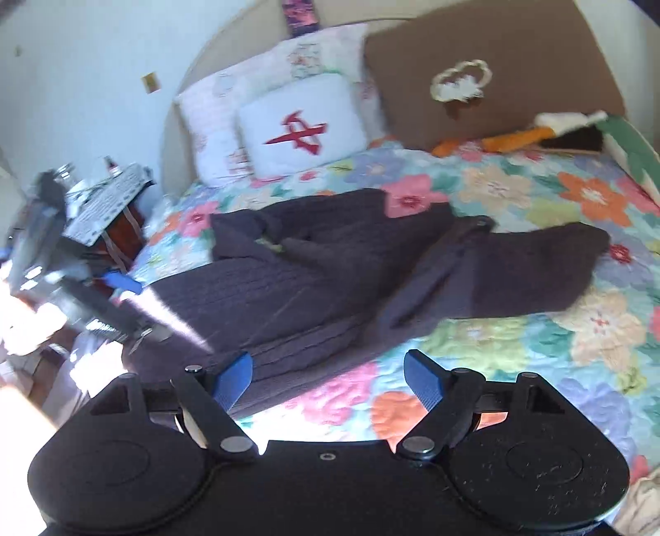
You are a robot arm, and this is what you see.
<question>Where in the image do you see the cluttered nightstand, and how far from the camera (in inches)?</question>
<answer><103, 206>, 41.3 inches</answer>
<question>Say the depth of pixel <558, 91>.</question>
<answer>~18.6 inches</answer>
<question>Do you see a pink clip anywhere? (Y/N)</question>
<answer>N</answer>
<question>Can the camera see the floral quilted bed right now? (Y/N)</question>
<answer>Y</answer>
